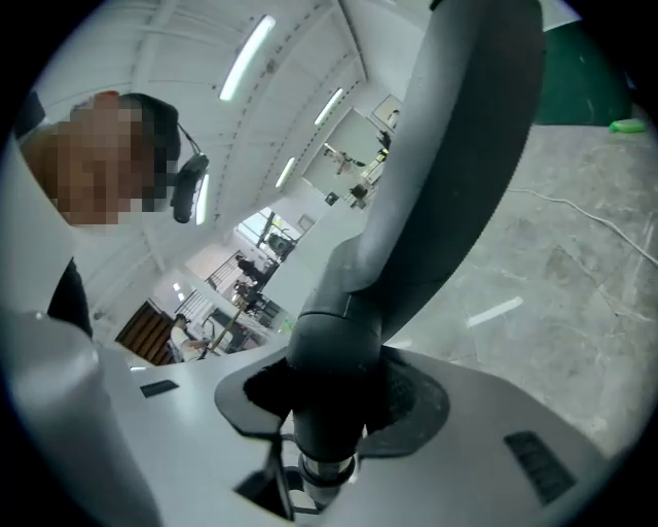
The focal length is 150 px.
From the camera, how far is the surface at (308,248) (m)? Close to 1.197 m.
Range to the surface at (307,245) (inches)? It's roughly 47.5 in from the lens.
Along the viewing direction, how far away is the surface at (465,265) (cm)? Roughly 55.8 cm from the viewpoint.
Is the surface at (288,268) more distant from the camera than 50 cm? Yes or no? yes
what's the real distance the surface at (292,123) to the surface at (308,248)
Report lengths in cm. I get 457.7 cm.
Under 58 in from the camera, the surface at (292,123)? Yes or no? no
